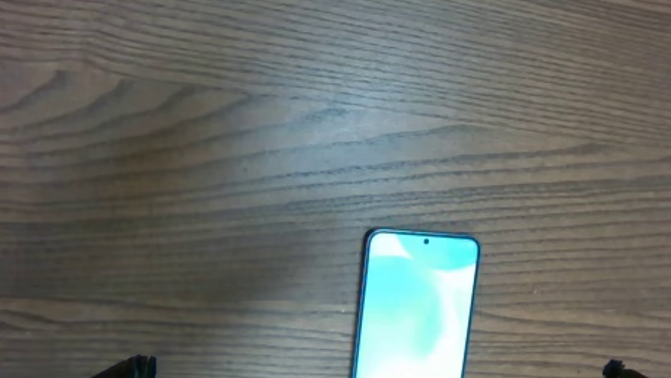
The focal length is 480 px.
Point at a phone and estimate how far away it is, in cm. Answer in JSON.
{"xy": [419, 264], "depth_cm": 29.7}
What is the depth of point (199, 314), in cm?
27.6
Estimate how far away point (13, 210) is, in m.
0.24
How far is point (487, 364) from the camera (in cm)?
33.0
